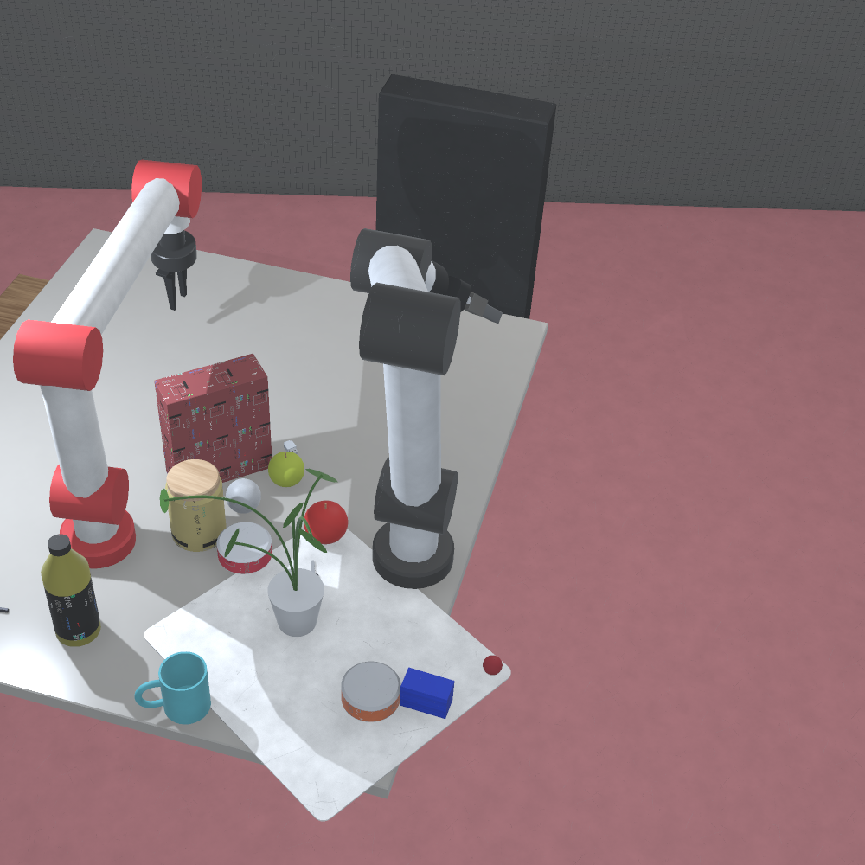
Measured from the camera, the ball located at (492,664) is 1.9 m away.
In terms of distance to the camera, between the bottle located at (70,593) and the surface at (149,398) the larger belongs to the surface at (149,398).
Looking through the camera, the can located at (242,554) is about 2.0 m away.
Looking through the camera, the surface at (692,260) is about 4.1 m away.
